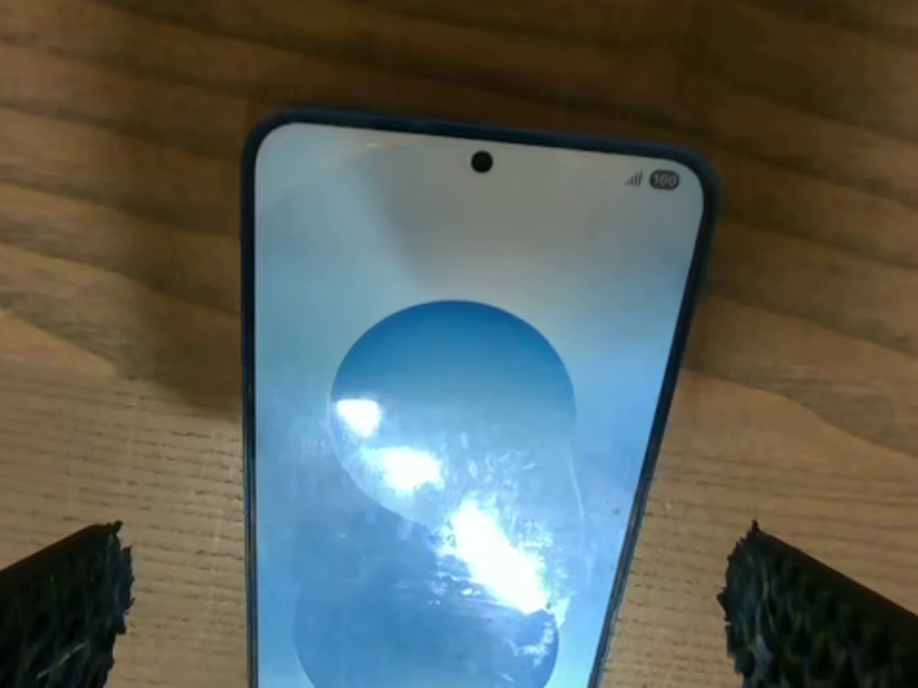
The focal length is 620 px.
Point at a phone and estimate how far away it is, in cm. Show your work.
Pixel: (475, 257)
Edge pixels: (245, 399), (670, 399)
Size in pixels = 670 − 245 = 425 px
True size ≈ 7.6 cm
Depth = focal length × true size / size in pixels = 620 × 7.6 / 425 = 11.1 cm
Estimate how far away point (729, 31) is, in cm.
9.7
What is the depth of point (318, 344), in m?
0.11
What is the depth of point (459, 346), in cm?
10.7
